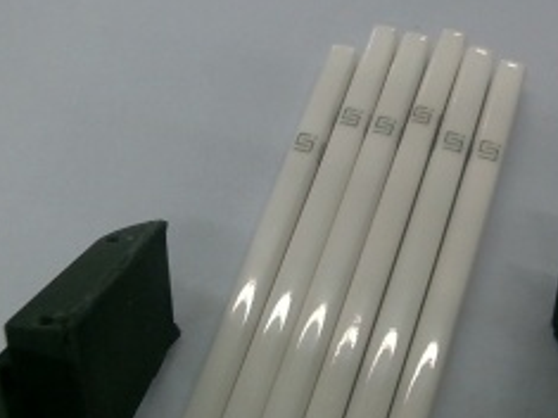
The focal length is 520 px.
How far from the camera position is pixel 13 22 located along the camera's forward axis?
15.5cm

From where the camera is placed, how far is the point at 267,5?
14.8 cm

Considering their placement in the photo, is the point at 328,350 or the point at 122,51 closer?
the point at 328,350

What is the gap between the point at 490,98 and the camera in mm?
118

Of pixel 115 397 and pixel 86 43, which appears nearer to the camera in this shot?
pixel 115 397

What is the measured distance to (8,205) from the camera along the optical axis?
124 millimetres

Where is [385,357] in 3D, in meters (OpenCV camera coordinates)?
(0.019, 0.027, 0.091)

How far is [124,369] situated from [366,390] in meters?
0.041

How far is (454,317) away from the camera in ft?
0.307

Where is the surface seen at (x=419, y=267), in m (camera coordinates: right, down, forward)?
(0.027, 0.011, 0.099)

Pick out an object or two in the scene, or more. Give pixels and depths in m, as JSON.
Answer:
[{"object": "pale blue table mat", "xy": [55, 86], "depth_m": 0.141}]

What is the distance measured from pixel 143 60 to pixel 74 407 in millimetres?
101

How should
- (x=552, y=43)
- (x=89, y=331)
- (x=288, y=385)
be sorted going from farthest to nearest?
(x=552, y=43)
(x=288, y=385)
(x=89, y=331)

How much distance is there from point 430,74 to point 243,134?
0.048m

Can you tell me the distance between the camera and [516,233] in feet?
0.344

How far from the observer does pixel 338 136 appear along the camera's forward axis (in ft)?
0.382

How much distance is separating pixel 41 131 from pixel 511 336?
0.389 feet

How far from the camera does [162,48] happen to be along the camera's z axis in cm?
14.4
